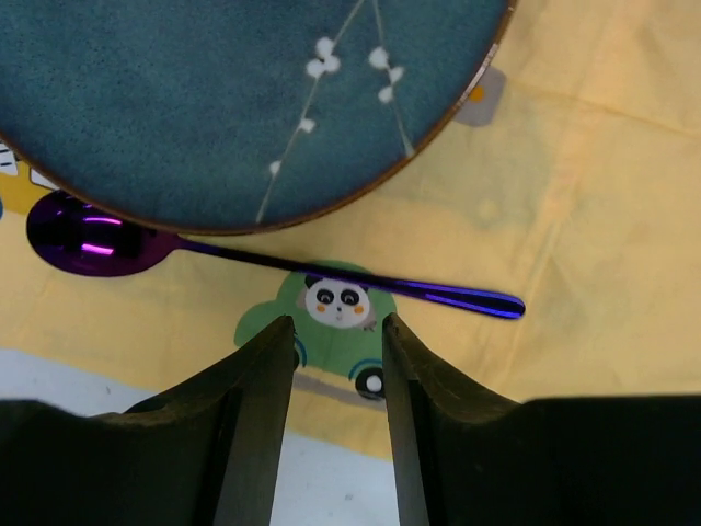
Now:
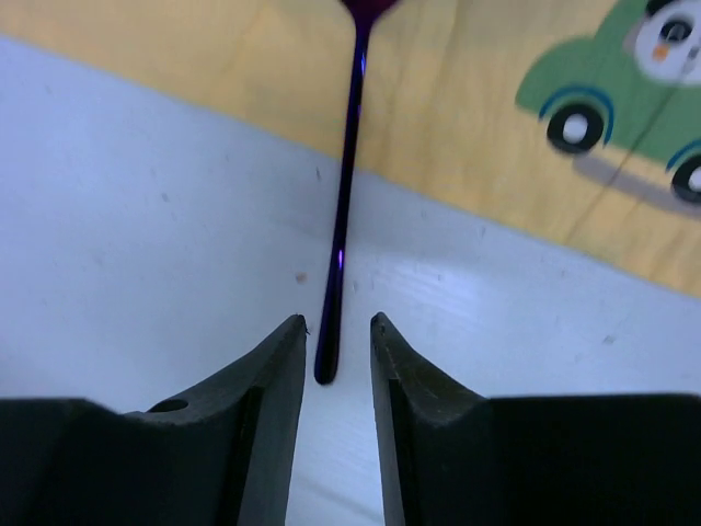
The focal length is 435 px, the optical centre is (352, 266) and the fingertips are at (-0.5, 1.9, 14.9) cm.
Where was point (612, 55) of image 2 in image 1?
[292, 309]
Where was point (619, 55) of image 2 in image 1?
[296, 309]
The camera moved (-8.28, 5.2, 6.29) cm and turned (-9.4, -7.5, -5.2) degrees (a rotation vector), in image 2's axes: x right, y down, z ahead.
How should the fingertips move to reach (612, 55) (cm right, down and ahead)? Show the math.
In image 1: (292, 309)
Lens distortion: small
Without the rotation = (292, 309) rotated by (9.4, 7.5, 5.2) degrees = (349, 234)
Disparity in x = 349 - 612 = -263 px
Pixels from centre = 349 - 352 = -3 px
Depth = (focal length * move right - pixels from centre * move ahead) / disparity = (435 * (-8.28) - (-3) * 6.29) / (-263) = (-3601.8 - (-18.87)) / (-263) = -3582.93 / (-263) = 13.6 cm
Right of the camera: about 8.3 cm
Down from the camera: about -6.7 cm
Offset = (right, down, depth) - fingertips = (8.3, -6.7, 13.6) - (-0.5, 1.9, 14.9) = (8.8, -8.6, -1.3) cm
Between the fingers? no
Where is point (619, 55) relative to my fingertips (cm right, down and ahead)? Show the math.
In image 1: (296, 309)
Lens distortion: small
Without the rotation = (296, 309) rotated by (9.4, 7.5, 5.2) degrees = (353, 235)
Disparity in x = 353 - 619 = -266 px
Pixels from centre = 353 - 352 = 1 px
Depth = (focal length * move right - pixels from centre * move ahead) / disparity = (435 * (-8.28) - 1 * 6.29) / (-266) = (-3601.8 - 6.29) / (-266) = -3608.09 / (-266) = 13.6 cm
Right of the camera: about 8.5 cm
Down from the camera: about -6.7 cm
Offset = (right, down, depth) - fingertips = (8.5, -6.7, 13.6) - (-0.5, 1.9, 14.9) = (9.0, -8.6, -1.3) cm
Between the fingers? no
